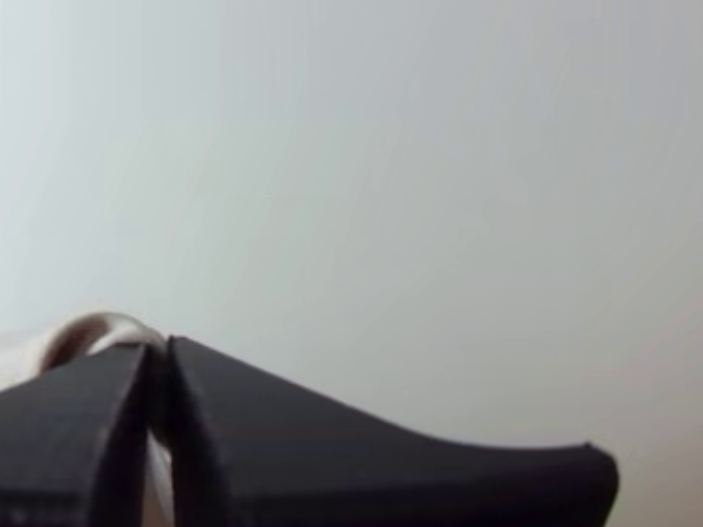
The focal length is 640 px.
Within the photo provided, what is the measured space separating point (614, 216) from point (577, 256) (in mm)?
44

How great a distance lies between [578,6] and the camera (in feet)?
1.543

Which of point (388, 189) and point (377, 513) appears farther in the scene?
point (388, 189)

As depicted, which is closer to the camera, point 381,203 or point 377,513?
point 377,513

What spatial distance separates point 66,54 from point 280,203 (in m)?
0.242

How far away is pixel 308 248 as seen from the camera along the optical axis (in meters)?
0.513

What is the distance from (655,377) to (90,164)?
52.7 cm

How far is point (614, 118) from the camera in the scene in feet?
1.569

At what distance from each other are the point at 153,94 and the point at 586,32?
36.9 cm

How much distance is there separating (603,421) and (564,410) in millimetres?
39

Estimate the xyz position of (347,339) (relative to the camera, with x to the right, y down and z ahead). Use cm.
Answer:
(-0.2, 6.1, 51.9)

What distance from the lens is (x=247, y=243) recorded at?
0.518m

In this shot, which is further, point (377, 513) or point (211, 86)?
point (211, 86)

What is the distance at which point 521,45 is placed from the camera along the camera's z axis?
1.573 feet

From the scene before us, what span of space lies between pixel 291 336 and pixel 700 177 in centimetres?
36.7

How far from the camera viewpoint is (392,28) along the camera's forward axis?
1.601ft

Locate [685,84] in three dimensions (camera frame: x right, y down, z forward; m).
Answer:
(0.288, -0.132, 0.469)

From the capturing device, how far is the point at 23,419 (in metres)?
0.057

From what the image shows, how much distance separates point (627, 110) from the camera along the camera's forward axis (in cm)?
47.6

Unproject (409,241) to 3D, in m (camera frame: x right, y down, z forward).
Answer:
(0.046, -0.017, 0.505)

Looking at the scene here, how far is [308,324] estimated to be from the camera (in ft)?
1.709
